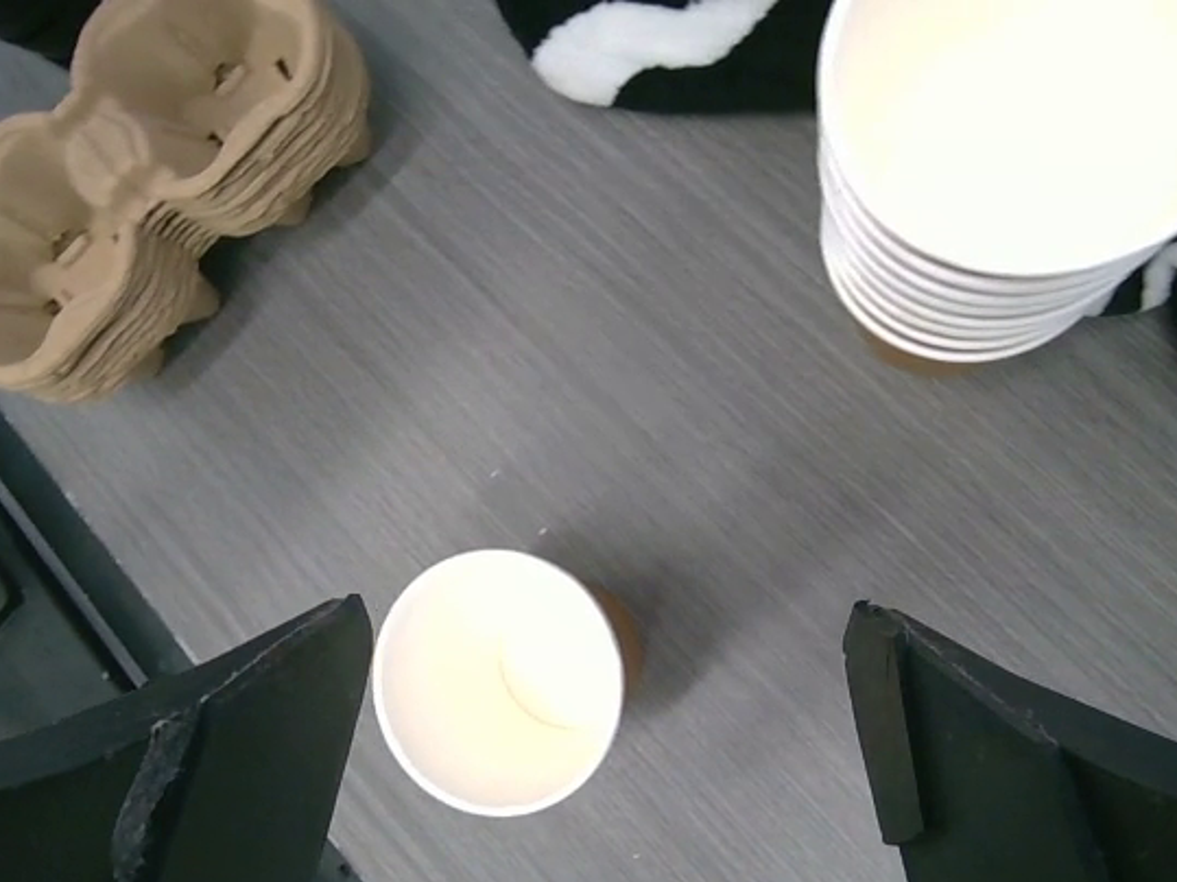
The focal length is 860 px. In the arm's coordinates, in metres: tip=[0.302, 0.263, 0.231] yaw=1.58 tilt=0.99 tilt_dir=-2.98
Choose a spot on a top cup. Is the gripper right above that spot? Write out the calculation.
Top cup: at (1016, 136)
Where the gripper would land: (729, 615)
Error right in the picture ≈ 0.076 m
Error up in the picture ≈ 0.098 m
Picture right, in the arm's axes = (cos(yaw), sin(yaw)) = (cos(1.58), sin(1.58)) = (-0.009, 1.000)
Picture up, in the arm's axes = (-sin(yaw), cos(yaw)) = (-1.000, -0.009)
Move = error right × picture right + error up × picture up = 0.076 × (-0.009, 1.000) + 0.098 × (-1.000, -0.009) = (-0.099, 0.075) m
Target = tip + move = (0.302, 0.263) + (-0.099, 0.075) = (0.203, 0.338) m
Length of the move = √((-0.099)² + 0.075²) = 0.124 m
Lined up (within 0.02 m)? 0.124 ≥ 0.02, so no
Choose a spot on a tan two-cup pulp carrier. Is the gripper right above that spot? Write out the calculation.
Tan two-cup pulp carrier: at (199, 121)
Where the gripper would land: (729, 615)
Error right in the picture ≈ -0.236 m
Error up in the picture ≈ 0.221 m
Picture right, in the arm's axes = (cos(yaw), sin(yaw)) = (cos(1.58), sin(1.58)) = (-0.009, 1.000)
Picture up, in the arm's axes = (-sin(yaw), cos(yaw)) = (-1.000, -0.009)
Move = error right × picture right + error up × picture up = -0.236 × (-0.009, 1.000) + 0.221 × (-1.000, -0.009) = (-0.219, -0.238) m
Target = tip + move = (0.302, 0.263) + (-0.219, -0.238) = (0.083, 0.025) m
Length of the move = √((-0.219)² + (-0.238)²) = 0.323 m
Lined up (within 0.02 m)? 0.323 ≥ 0.02, so no
